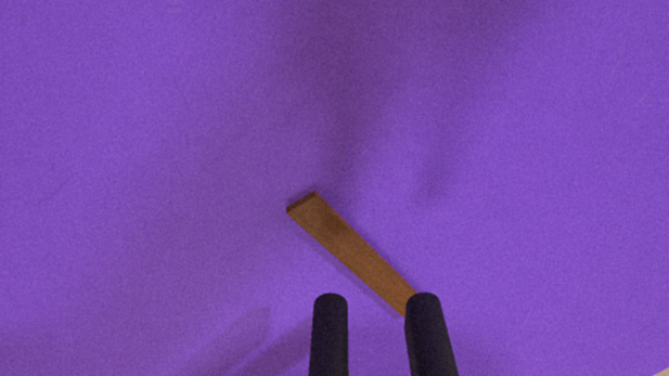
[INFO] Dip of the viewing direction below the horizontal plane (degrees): 49
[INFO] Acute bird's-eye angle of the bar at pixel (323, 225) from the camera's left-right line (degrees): 56
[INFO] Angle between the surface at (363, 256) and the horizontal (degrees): 0
